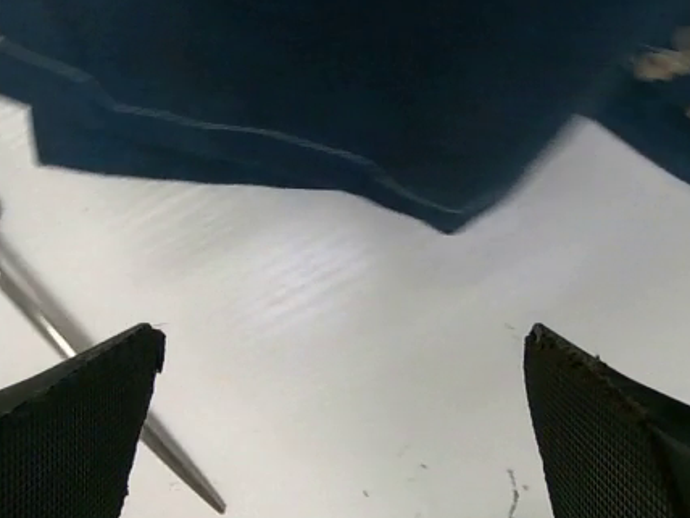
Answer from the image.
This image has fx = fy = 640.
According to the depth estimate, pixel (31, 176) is 23 centimetres from the camera.
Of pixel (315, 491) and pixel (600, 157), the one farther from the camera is pixel (315, 491).
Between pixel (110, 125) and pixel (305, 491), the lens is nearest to pixel (110, 125).
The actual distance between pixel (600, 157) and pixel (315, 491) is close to 20 centimetres.
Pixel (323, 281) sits 25 centimetres from the camera.
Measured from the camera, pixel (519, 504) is 32 centimetres away.
